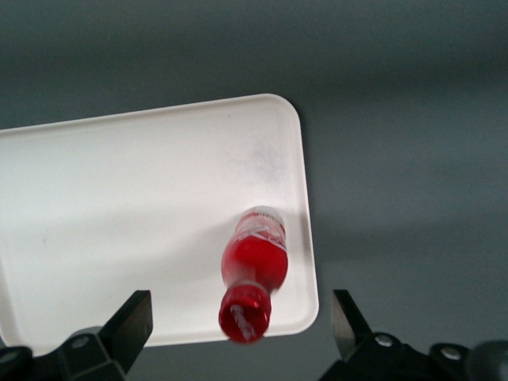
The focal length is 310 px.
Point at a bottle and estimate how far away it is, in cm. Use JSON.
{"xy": [254, 266], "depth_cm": 20.1}
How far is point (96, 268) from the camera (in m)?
0.355
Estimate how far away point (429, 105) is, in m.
0.316
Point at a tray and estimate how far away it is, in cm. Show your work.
Position in the image: (144, 206)
Opposite edges: (140, 112), (162, 345)
Span in the image = sqrt((162 - 140)^2 + (345 - 112)^2) = 234 px
Physical span: about 27.2 cm
Depth = focal length * physical span / span in the image = 310 * 27.2 / 234 = 36.0 cm
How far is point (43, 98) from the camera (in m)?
0.329
